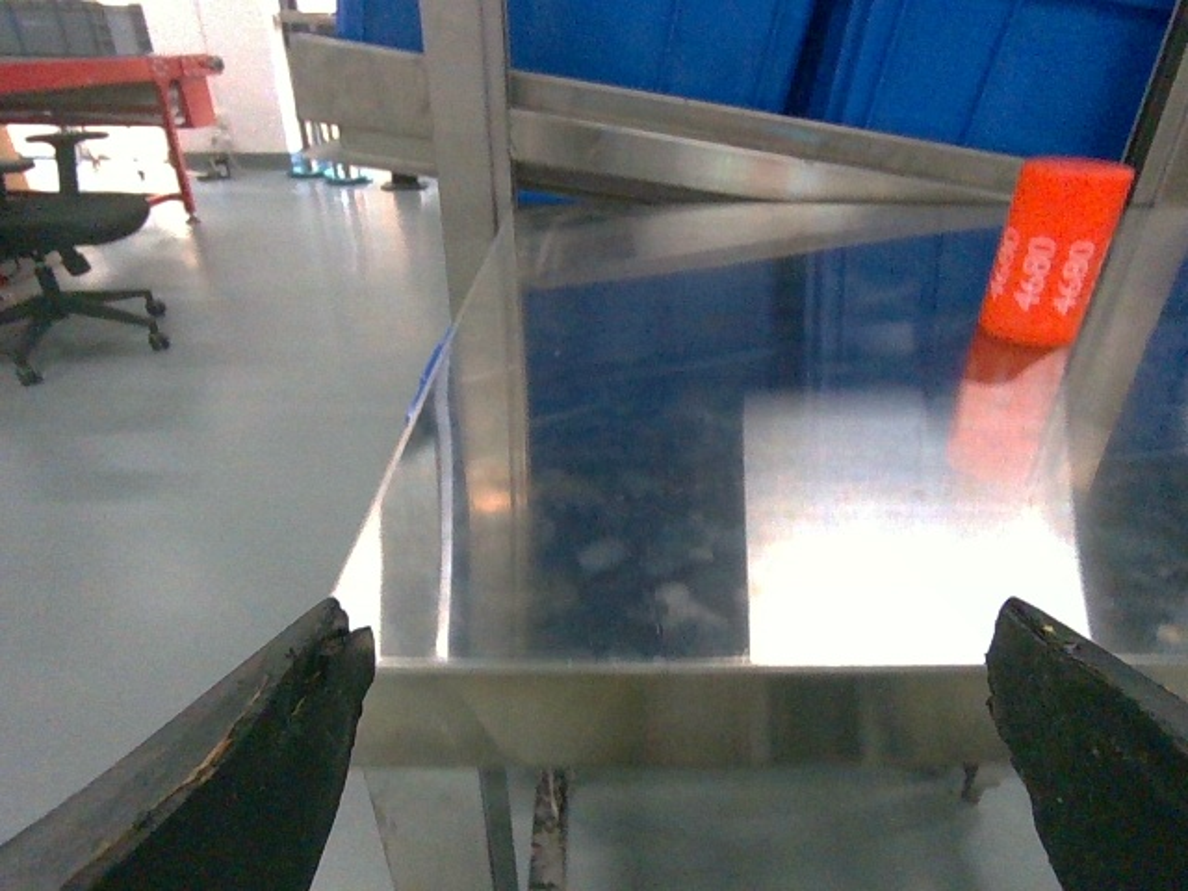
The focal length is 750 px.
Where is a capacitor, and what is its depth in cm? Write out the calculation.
Pixel: (1051, 253)
Opposite edges: (1004, 233), (1100, 265)
Apparent size = sqrt((1100 - 1004)^2 + (265 - 233)^2) = 101 px
True size ≈ 4.7 cm
Depth = focal length * true size / apparent size = 750 * 4.7 / 101 = 34.9 cm
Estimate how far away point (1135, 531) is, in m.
0.243
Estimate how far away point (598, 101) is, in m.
0.673
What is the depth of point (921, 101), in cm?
70.6
